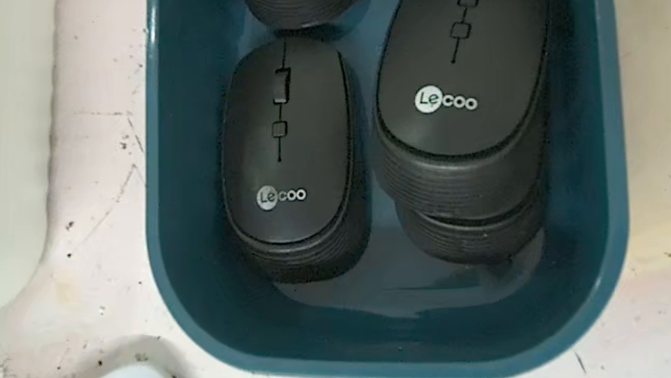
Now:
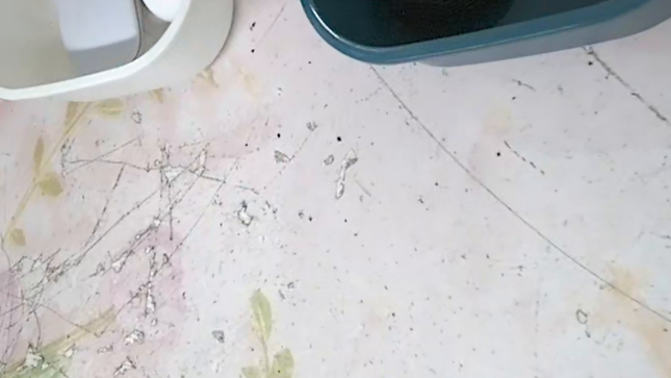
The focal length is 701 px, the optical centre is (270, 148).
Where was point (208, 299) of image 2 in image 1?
out of view
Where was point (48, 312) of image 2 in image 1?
out of view
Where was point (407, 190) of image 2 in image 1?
out of view
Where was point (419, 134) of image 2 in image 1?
out of view
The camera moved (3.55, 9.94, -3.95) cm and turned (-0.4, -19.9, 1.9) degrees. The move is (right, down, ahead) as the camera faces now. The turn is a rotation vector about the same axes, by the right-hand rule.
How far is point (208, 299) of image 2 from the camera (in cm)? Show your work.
Match in image 1: out of view, so can't triangulate
Depth ≈ 39.5 cm
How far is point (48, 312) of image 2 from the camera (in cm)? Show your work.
Match in image 1: out of view, so can't triangulate
Depth ≈ 48.7 cm
